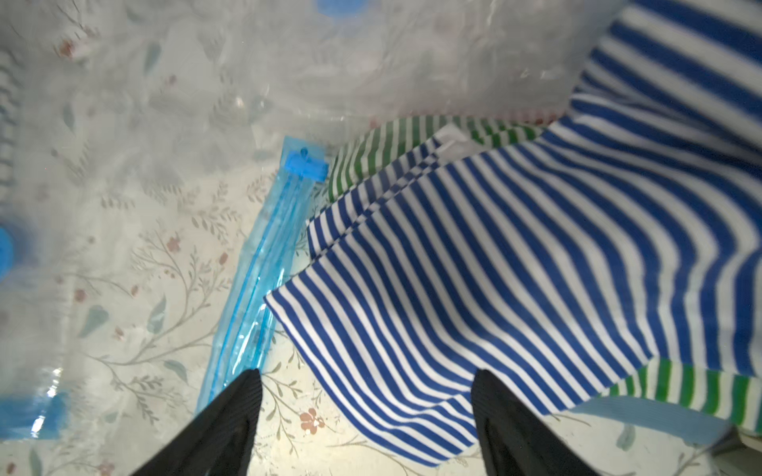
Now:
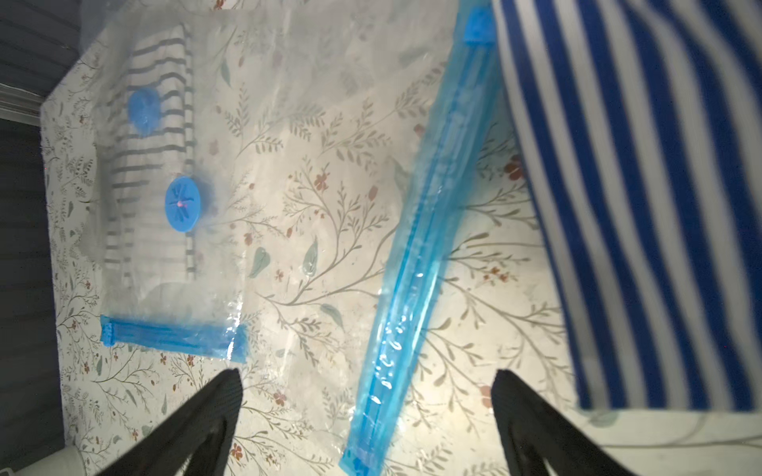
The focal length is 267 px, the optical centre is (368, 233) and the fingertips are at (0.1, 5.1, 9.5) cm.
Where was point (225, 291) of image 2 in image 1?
[39, 355]
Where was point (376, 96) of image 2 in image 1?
[230, 179]
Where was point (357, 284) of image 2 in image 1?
[204, 339]
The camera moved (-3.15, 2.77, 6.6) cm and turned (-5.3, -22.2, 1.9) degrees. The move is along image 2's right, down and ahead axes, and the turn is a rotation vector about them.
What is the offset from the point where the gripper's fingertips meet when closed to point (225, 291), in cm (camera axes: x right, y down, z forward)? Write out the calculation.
Same point in image 1: (39, 355)
Lens distortion: small, but non-square pixels can throw off triangulation
Estimated depth ≈ 26.9 cm
Right of the camera ≈ -14.4 cm
Down from the camera ≈ 5.4 cm
Offset = (right, down, depth) - fingertips = (-14.4, 5.4, 26.9) - (0.1, 5.1, 9.5) = (-14.5, 0.3, 17.4) cm
Between the fingers? no
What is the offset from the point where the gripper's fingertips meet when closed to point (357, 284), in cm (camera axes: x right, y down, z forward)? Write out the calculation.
Same point in image 1: (204, 339)
Lens distortion: small
Without the rotation = (204, 339) rotated by (5.3, 22.2, -1.9) degrees = (329, 302)
Shift in x = 329 - 357 = -28 px
Pixels from centre = 329 - 368 = -39 px
Depth = (focal length · move right - pixels from centre · move ahead) / shift = (267 · (-3.15) - (-39) · 6.6) / (-28) = (-841.05 - (-257.4)) / (-28) = -583.65 / (-28) = 20.8 cm
Right of the camera ≈ -0.9 cm
Down from the camera ≈ 3.7 cm
Offset = (right, down, depth) - fingertips = (-0.9, 3.7, 20.8) - (0.1, 5.1, 9.5) = (-1.0, -1.4, 11.3) cm
Between the fingers? no
